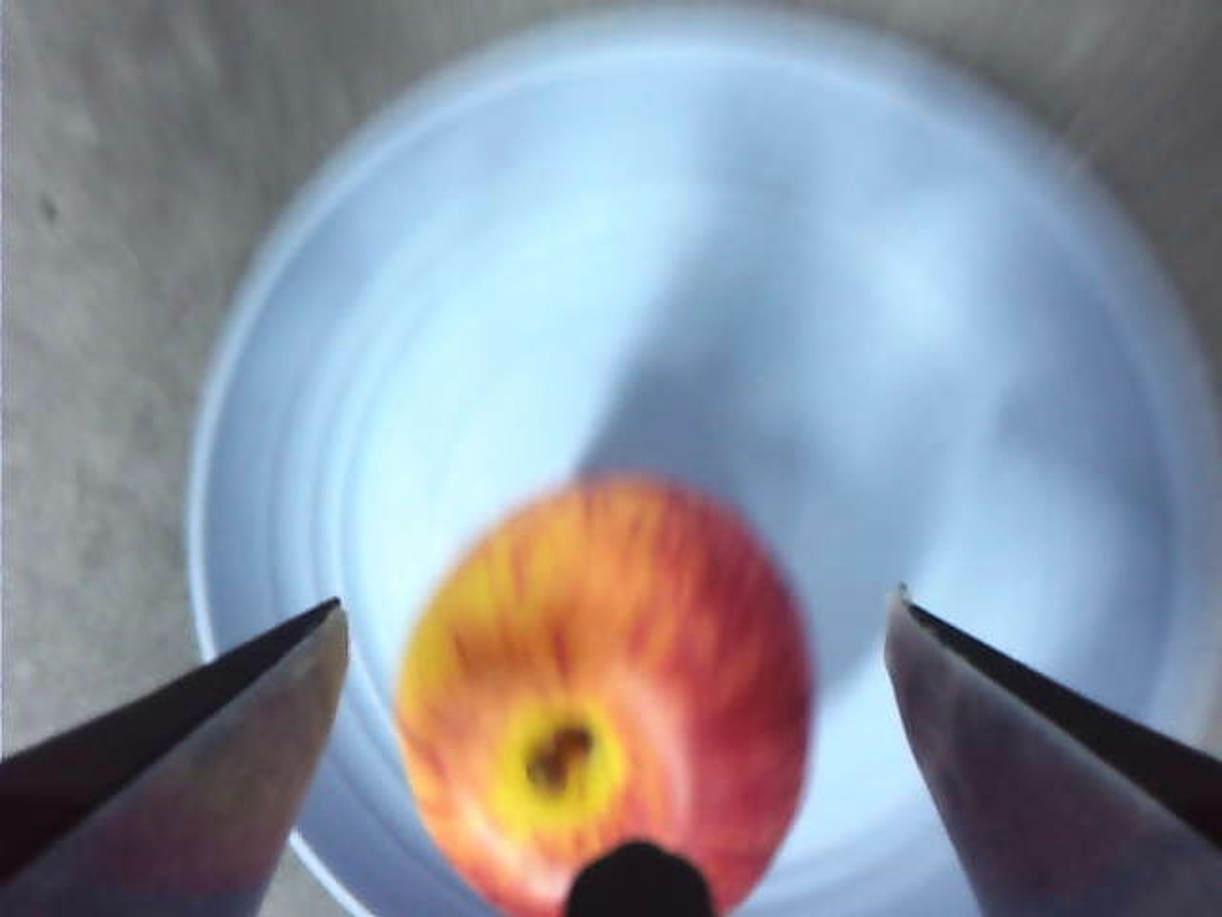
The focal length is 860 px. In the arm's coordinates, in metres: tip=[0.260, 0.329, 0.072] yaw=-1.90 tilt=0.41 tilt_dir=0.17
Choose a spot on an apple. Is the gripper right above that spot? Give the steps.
Apple: pixel (611, 688)
Where the gripper would land: (625, 622)
Gap right in the image ~ -0.001 m
Gap up in the image ~ -0.009 m
Image right, in the arm's axes = (cos(yaw), sin(yaw)) = (cos(-1.90), sin(-1.90)) = (-0.323, -0.946)
Image up, in the arm's axes = (-sin(yaw), cos(yaw)) = (0.946, -0.323)
Move = gap right * image right + gap up * image up = -0.001 * (-0.323, -0.946) + (-0.009) * (0.946, -0.323) = (-0.008, 0.004) m
Goal = tip + move = (0.260, 0.329) + (-0.008, 0.004) = (0.252, 0.333) m
Distance to move = sqrt((-0.008)**2 + 0.004**2) = 0.009 m
Lined up (within 0.02 m)? 0.009 < 0.02, so yes
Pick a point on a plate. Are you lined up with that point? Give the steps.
Plate: pixel (764, 289)
Where the gripper would land: (625, 622)
Gap right in the image ~ 0.019 m
Gap up in the image ~ 0.060 m
Image right, in the arm's axes = (cos(yaw), sin(yaw)) = (cos(-1.90), sin(-1.90)) = (-0.323, -0.946)
Image up, in the arm's axes = (-sin(yaw), cos(yaw)) = (0.946, -0.323)
Move = gap right * image right + gap up * image up = 0.019 * (-0.323, -0.946) + 0.060 * (0.946, -0.323) = (0.051, -0.037) m
Goal = tip + move = (0.260, 0.329) + (0.051, -0.037) = (0.311, 0.292) m
Distance to move = sqrt(0.051**2 + (-0.037)**2) = 0.063 m
Lined up (within 0.02 m)? 0.063 >= 0.02, so no
